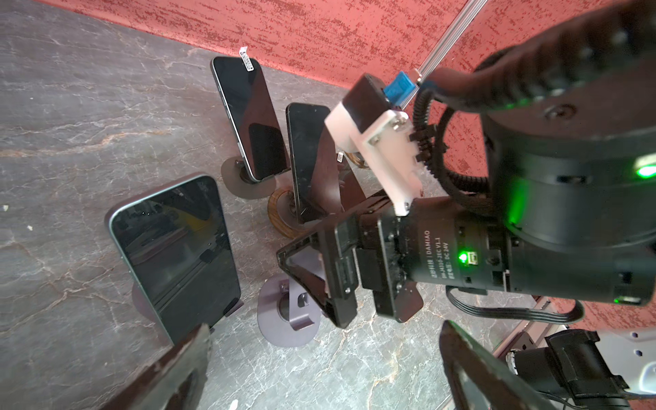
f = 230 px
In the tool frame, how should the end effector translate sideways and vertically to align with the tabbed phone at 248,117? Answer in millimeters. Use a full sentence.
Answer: The sideways and vertical offset from the gripper's axis to the tabbed phone at 248,117 is 95 mm to the left and 47 mm up.
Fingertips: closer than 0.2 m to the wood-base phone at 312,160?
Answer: no
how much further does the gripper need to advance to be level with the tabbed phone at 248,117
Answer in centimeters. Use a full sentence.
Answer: Measured along the approach axis, the fingertips are short of the tabbed phone at 248,117 by 25.4 cm.
